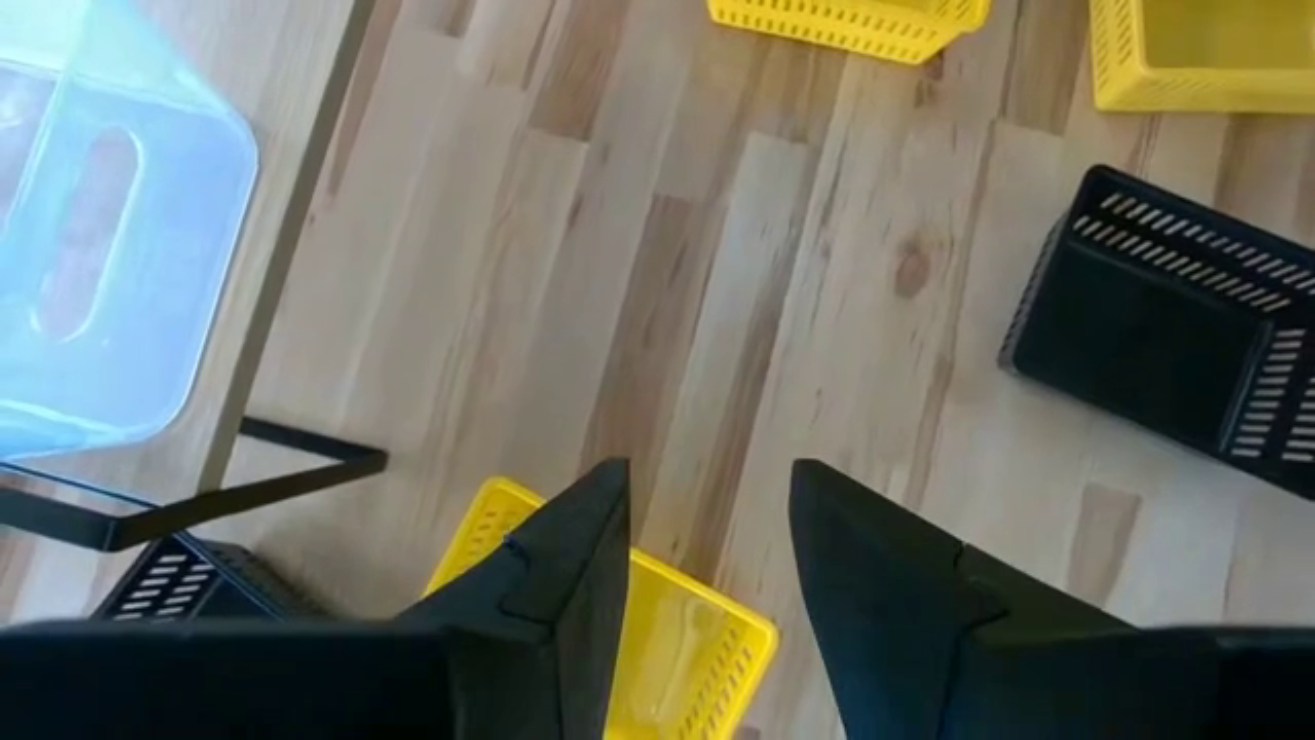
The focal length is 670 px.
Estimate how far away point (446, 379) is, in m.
0.377
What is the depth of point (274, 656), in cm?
3.4
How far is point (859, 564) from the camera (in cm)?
7.9
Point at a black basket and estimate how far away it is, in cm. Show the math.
Location: (1161, 327)
Endpoints: (1153, 431), (1242, 223)
Span in pixels = sqrt((1242 - 1153)^2 + (431 - 223)^2) = 226 px
Physical span: about 11.2 cm
Depth = focal length * physical span / span in pixels = 670 * 11.2 / 226 = 33.2 cm
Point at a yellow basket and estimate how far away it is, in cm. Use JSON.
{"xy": [695, 654], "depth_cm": 35.8}
